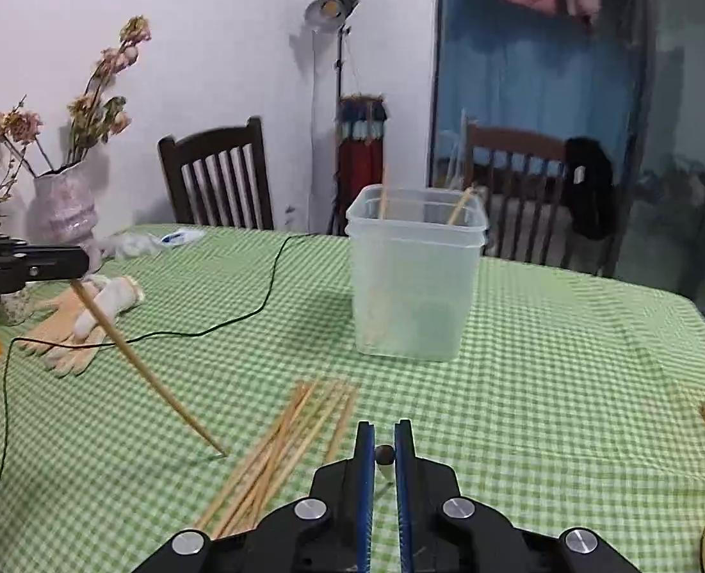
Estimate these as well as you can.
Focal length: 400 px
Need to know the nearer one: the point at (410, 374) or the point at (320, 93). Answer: The point at (410, 374)
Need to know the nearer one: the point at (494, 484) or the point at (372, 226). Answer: The point at (494, 484)
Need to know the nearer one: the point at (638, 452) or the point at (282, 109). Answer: The point at (638, 452)
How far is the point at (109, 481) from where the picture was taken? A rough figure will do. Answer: 30 centimetres
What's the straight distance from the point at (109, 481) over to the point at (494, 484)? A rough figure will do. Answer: 37 centimetres
